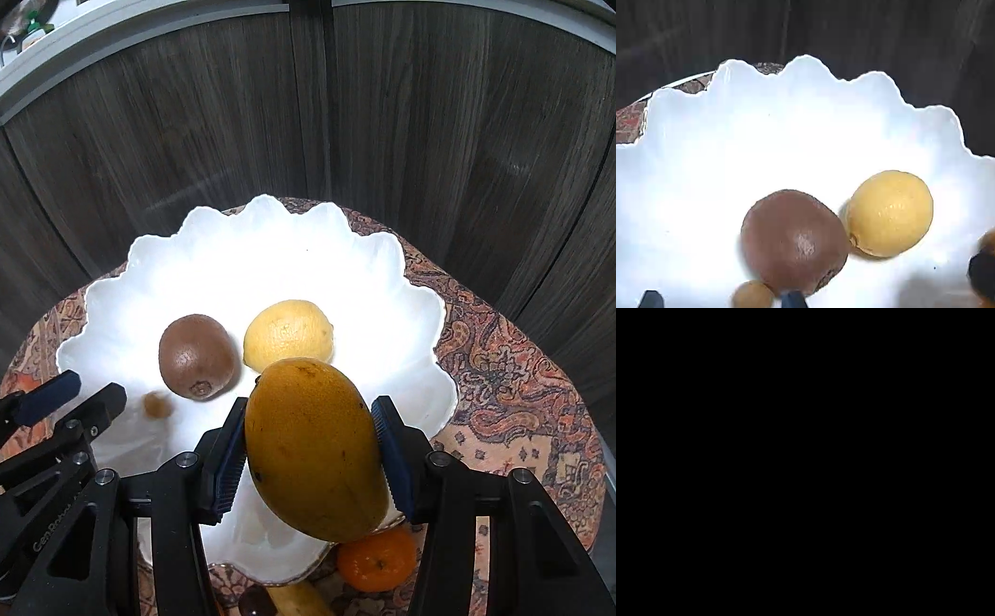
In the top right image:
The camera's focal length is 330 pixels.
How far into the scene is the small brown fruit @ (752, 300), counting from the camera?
~168 mm
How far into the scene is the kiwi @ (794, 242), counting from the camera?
~165 mm
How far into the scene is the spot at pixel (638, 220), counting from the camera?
~167 mm
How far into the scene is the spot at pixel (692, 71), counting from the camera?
~420 mm
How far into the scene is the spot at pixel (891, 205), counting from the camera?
~193 mm
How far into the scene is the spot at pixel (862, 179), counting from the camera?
~260 mm
